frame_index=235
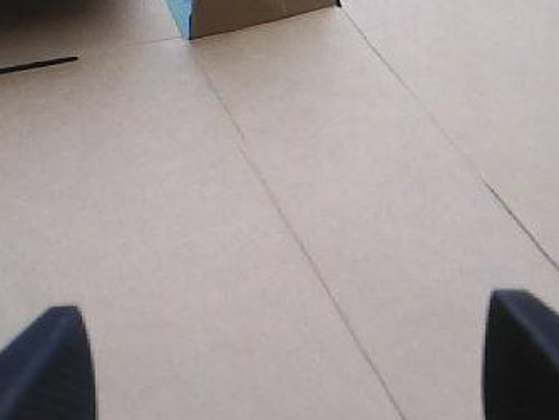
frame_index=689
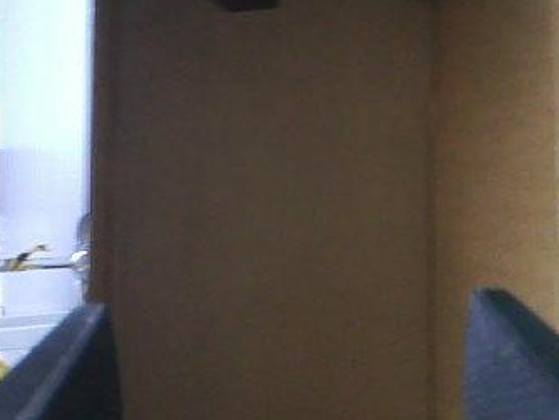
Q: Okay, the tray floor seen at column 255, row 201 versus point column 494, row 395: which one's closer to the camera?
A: Point column 494, row 395
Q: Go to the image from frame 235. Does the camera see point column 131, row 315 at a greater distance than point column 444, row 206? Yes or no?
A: No
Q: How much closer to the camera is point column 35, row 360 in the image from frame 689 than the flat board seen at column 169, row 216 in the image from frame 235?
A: 10.8 inches
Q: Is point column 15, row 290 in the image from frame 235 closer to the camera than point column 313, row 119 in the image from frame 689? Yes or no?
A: Yes
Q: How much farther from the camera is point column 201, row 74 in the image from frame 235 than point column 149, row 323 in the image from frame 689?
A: 3.6 inches
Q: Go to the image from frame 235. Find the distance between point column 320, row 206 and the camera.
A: ~15.2 inches
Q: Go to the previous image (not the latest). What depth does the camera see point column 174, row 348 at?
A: ~12.9 inches
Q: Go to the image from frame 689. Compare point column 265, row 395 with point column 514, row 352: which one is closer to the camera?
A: Point column 514, row 352
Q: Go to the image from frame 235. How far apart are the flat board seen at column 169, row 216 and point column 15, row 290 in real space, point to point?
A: ~2.9 inches
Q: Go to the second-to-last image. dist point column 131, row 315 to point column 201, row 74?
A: ~6.5 inches
